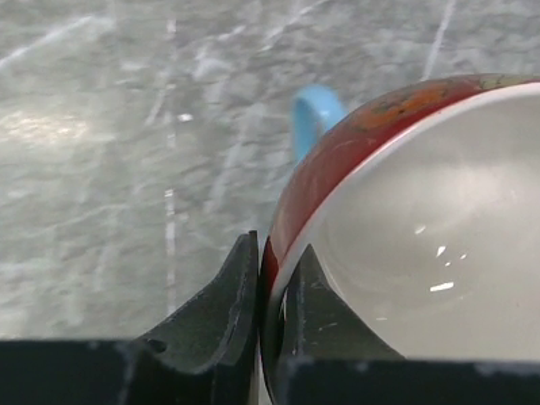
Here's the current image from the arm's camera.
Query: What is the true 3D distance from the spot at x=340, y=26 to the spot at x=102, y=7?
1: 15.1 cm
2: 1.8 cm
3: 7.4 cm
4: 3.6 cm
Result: 1: 15.1 cm
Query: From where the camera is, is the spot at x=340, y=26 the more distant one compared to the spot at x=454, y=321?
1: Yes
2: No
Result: 1: Yes
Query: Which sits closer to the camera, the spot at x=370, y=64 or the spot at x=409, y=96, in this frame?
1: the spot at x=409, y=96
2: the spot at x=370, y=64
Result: 1: the spot at x=409, y=96
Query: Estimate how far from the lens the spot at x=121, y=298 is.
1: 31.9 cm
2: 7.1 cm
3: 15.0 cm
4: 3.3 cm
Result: 1: 31.9 cm
